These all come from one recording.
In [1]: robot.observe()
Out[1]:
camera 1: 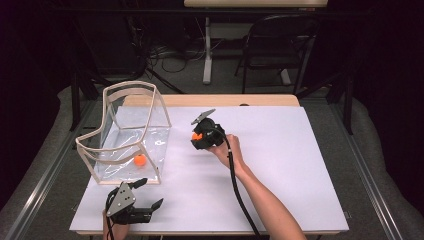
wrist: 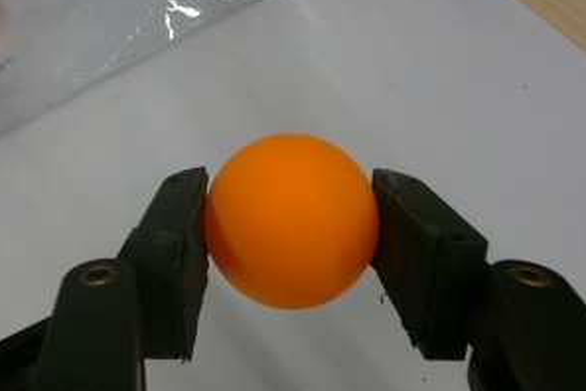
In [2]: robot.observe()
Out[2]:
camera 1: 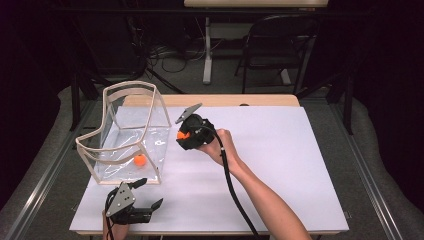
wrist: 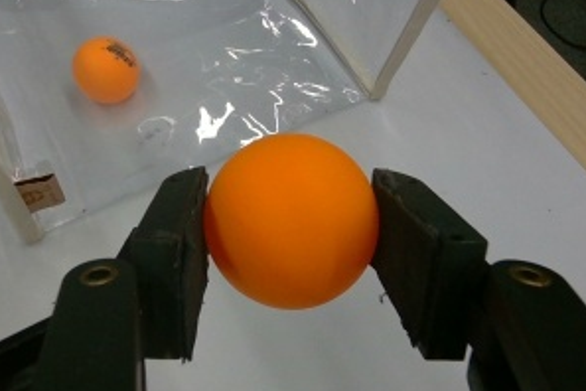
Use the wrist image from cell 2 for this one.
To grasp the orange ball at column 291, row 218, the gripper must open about 4 cm.
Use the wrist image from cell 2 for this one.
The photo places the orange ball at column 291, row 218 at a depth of 8 cm.
